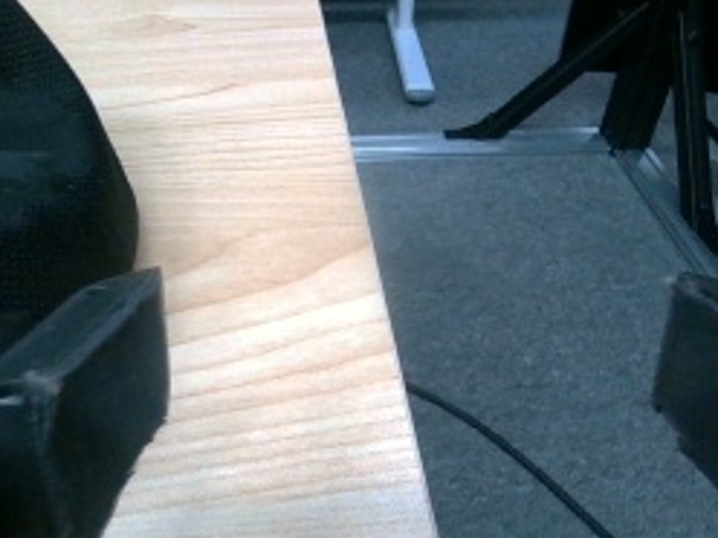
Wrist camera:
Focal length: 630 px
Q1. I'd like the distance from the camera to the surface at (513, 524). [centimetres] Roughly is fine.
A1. 76 cm

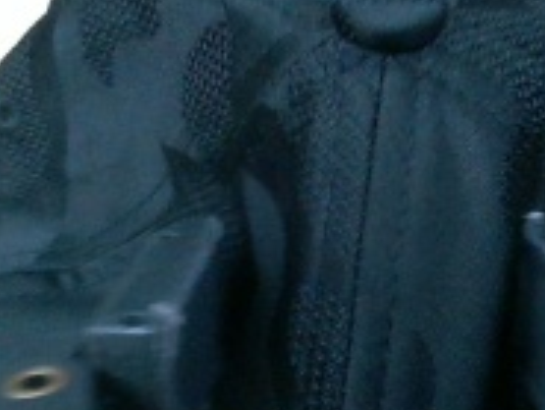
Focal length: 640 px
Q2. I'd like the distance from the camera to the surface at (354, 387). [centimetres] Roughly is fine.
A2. 8 cm

